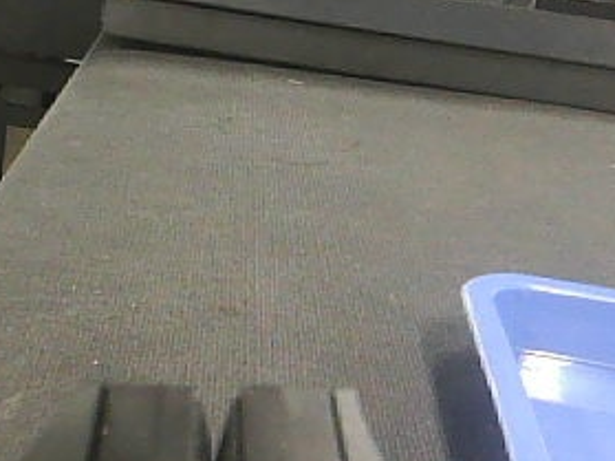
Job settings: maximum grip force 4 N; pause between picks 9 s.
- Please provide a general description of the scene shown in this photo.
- The photo shows a broad, flat surface covered in dark grey, ribbed material with small specks on it, bounded by a raised dark ledge at the far side. Part of a blue plastic container is visible at the lower right. Two dark gripper fingers appear at the bottom edge.
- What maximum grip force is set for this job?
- 4 N
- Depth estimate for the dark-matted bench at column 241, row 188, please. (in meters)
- 0.671 meters.
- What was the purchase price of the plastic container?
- The photo cannot show that.
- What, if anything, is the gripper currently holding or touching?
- Nothing that can be seen.
